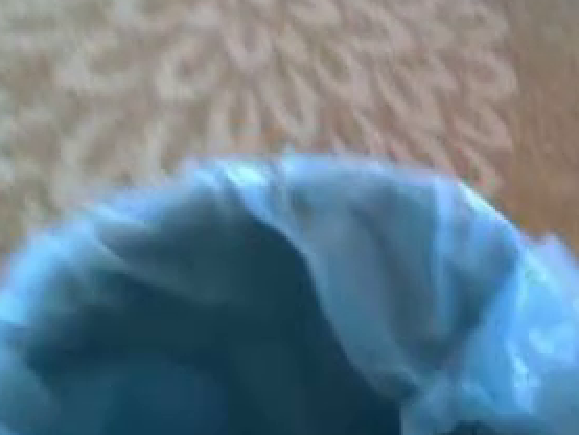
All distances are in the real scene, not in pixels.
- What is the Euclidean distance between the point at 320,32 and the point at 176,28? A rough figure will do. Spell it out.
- four inches
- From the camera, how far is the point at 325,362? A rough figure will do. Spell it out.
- eight inches
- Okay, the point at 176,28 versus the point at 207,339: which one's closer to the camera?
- the point at 207,339
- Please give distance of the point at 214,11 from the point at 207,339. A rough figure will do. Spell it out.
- fourteen inches
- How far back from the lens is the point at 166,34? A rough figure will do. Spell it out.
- twenty inches
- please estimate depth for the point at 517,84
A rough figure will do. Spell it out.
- twenty-three inches
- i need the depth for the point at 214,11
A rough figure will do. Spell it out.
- twenty-one inches
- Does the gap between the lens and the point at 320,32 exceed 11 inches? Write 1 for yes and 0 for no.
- 1
